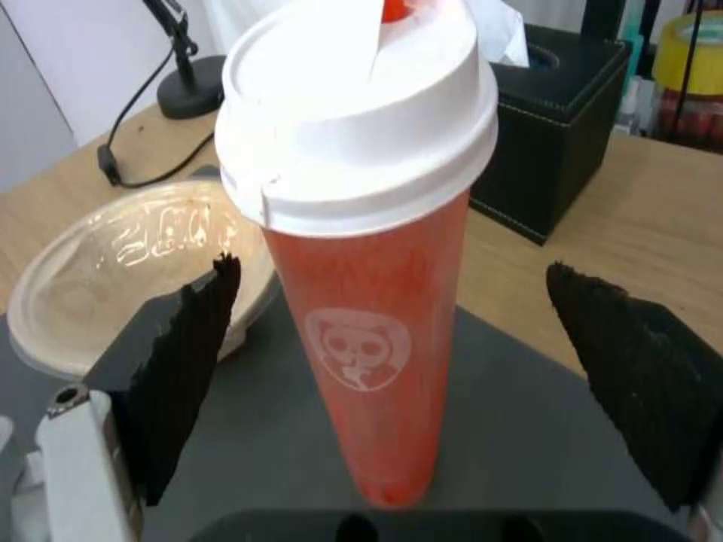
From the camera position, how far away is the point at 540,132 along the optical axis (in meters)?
0.271

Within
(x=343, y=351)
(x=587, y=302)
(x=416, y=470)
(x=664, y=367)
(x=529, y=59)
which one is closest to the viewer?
(x=664, y=367)

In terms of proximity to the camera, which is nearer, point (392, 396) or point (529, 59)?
point (392, 396)

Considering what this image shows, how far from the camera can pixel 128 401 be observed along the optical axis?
2.78 inches

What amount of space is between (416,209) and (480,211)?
0.877 feet

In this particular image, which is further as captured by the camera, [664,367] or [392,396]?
[392,396]

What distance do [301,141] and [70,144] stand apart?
3.570 ft

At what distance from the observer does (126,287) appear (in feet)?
0.978

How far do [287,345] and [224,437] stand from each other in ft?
0.217

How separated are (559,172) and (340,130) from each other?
0.249m

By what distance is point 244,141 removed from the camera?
0.093 meters

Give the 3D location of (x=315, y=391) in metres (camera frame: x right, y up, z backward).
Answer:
(-0.033, -0.063, -0.258)

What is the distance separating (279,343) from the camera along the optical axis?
0.942 ft

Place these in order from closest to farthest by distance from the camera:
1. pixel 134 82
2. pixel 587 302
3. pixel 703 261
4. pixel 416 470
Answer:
1. pixel 587 302
2. pixel 416 470
3. pixel 703 261
4. pixel 134 82

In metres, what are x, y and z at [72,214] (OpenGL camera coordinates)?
(-0.373, 0.057, -0.465)

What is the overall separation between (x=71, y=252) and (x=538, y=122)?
0.375 meters

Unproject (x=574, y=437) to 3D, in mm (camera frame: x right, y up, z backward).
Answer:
(125, -73, -213)

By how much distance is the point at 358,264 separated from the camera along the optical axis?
9.8cm

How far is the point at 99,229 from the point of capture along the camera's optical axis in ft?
1.012

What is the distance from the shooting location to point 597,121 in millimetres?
291

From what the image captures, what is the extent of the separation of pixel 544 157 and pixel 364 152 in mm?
241

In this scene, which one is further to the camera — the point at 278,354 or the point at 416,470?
the point at 278,354

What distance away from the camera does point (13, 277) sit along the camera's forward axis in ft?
1.328
